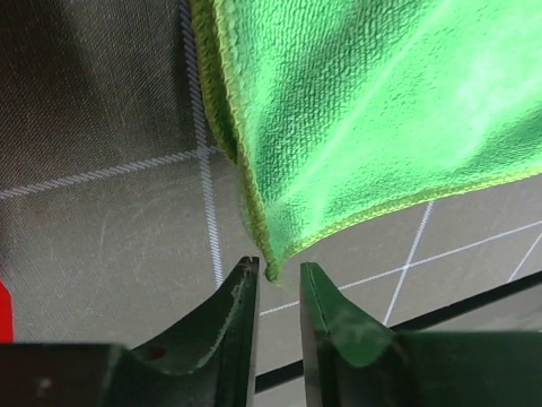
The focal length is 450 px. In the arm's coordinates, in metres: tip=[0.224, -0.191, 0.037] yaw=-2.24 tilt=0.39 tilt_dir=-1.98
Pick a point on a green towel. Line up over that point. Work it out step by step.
Green towel: pixel (382, 77)
Going straight down, the gripper lands at: (277, 266)
Gap right in the picture ≈ 0.039 m
Gap up in the picture ≈ 0.055 m
Picture right, in the arm's axes = (cos(yaw), sin(yaw)) = (cos(-2.24), sin(-2.24)) = (-0.620, -0.784)
Picture up, in the arm's axes = (-sin(yaw), cos(yaw)) = (0.784, -0.620)
Move = gap right × picture right + gap up × picture up = 0.039 × (-0.620, -0.784) + 0.055 × (0.784, -0.620) = (0.019, -0.065) m
Target = tip + move = (0.224, -0.191) + (0.019, -0.065) = (0.243, -0.256) m
Distance to move = √(0.019² + (-0.065)²) = 0.068 m
Already lined up (within 0.02 m)? 0.068 ≥ 0.02, so no
